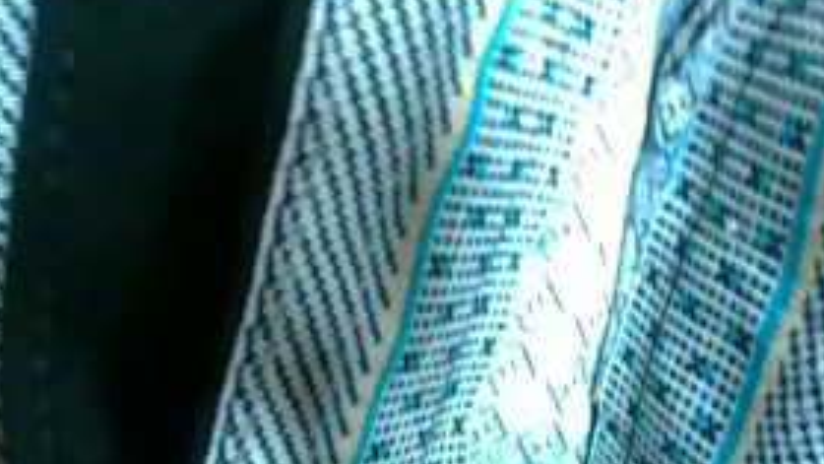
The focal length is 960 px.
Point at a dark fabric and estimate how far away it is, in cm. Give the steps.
Location: (110, 362)
Opposite edges: (7, 311), (228, 349)
Apparent size = sqrt((228 - 7)^2 + (349 - 311)^2) = 224 px
Actual size ≈ 2.1 cm
Depth = focal length * actual size / apparent size = 960 * 2.1 / 224 = 9.0 cm
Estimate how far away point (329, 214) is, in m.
0.09
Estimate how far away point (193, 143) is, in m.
0.09
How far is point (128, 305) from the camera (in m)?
0.09
